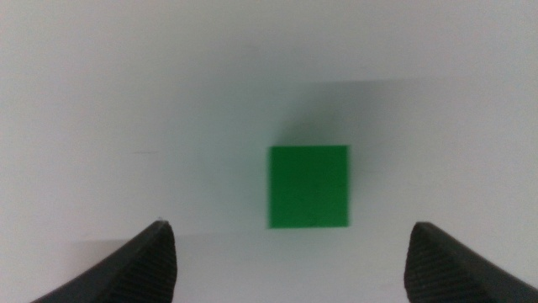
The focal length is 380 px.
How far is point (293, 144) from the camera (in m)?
0.277
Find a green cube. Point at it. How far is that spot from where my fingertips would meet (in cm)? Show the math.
Where the fingertips would meet: pixel (290, 252), depth: about 11.9 cm
Green cube: pixel (308, 182), depth: about 23.9 cm
Forward = object depth - fingertip depth = 23.9 - 11.9 = 12.0 cm
Right of the fingertips: about 1.8 cm
Down from the fingertips: about -1.2 cm
Distance = sqrt(forward^2 + right^2 + down^2) = sqrt(12.0^2 + 1.8^2 + (-1.2)^2) = 12.2 cm
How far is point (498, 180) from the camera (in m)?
0.281
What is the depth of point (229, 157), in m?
0.275
